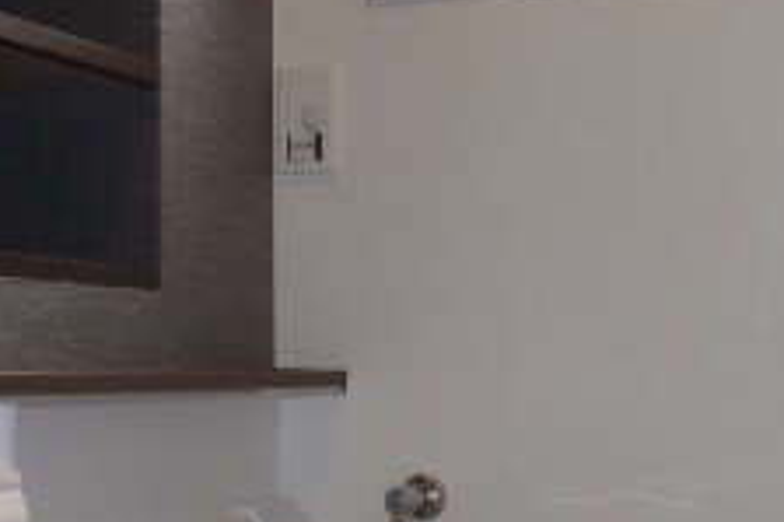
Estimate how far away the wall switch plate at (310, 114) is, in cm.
202.9
